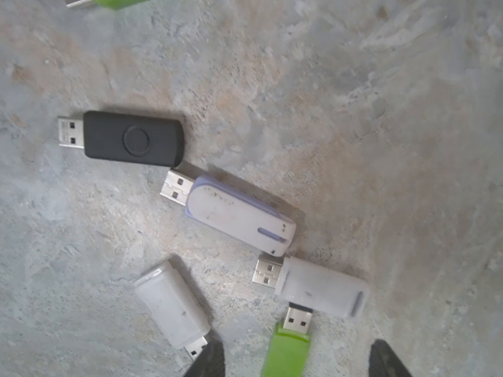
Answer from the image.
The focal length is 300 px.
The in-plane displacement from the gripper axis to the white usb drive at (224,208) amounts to 3.2 cm left and 2.1 cm up.
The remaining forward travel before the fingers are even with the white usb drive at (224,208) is 5.0 cm.
